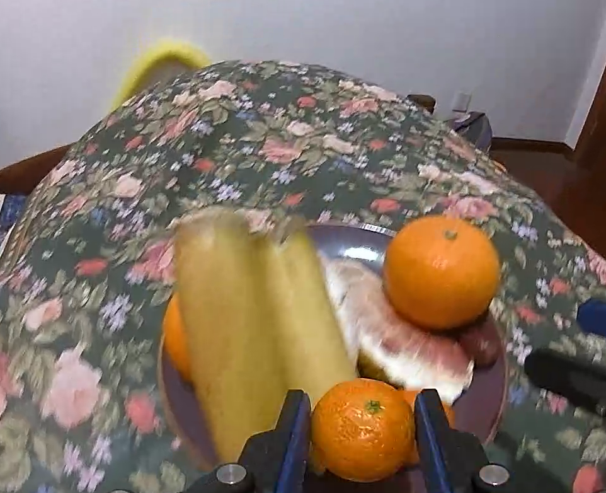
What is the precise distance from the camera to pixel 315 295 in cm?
16.5

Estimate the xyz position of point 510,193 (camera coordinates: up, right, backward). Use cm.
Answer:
(6.7, 23.0, -39.1)

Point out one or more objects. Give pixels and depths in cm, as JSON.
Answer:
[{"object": "small mandarin", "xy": [362, 430], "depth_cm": 9.9}]

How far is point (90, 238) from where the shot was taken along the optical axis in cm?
32.3

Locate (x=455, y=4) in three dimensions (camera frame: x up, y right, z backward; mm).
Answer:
(1032, 569, -1293)

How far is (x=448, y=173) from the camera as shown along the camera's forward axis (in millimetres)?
402

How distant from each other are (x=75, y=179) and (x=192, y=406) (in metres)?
0.428

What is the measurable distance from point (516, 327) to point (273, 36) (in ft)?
4.448

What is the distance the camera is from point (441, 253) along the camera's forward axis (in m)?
0.192

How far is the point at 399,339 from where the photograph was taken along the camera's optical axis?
7.69 inches

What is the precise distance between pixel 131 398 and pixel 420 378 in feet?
0.508

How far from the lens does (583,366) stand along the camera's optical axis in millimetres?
107

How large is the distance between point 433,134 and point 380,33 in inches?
41.74

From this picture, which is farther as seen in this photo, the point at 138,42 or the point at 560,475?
the point at 138,42

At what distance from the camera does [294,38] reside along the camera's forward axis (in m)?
1.295

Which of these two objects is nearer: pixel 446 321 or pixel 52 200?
pixel 446 321

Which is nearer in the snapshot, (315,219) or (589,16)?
(315,219)

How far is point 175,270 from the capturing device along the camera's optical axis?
146 millimetres
